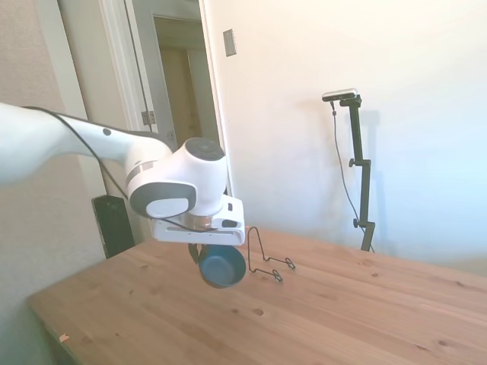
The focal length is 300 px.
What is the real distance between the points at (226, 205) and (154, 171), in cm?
17.9
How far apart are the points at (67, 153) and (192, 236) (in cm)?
28.9
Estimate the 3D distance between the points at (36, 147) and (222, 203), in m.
0.32
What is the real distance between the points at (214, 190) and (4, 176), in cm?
29.7
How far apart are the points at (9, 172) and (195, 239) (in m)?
0.37
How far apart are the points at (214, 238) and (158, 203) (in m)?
0.20
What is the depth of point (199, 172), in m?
0.51
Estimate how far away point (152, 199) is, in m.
0.48
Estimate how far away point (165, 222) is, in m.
0.62
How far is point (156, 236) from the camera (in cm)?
64.9
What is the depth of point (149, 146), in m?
0.55
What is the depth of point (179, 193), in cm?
49.9
